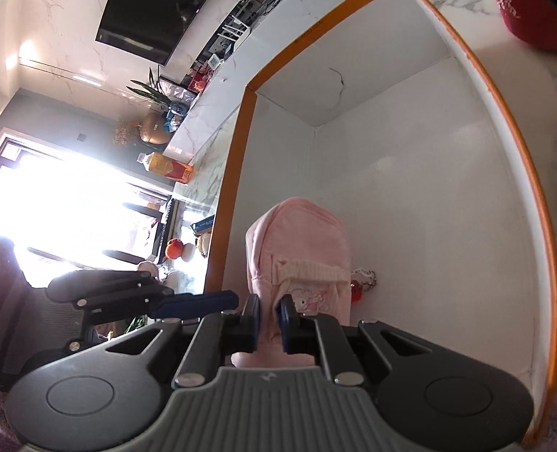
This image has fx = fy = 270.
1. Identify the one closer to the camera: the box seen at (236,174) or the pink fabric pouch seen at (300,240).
pink fabric pouch
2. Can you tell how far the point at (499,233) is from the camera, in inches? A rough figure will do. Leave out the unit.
6
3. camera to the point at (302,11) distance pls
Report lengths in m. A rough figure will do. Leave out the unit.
1.27
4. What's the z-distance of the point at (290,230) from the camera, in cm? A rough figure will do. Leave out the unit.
15
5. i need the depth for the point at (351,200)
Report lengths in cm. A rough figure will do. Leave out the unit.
27
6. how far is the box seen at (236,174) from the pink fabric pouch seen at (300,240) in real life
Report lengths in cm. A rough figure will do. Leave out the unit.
13
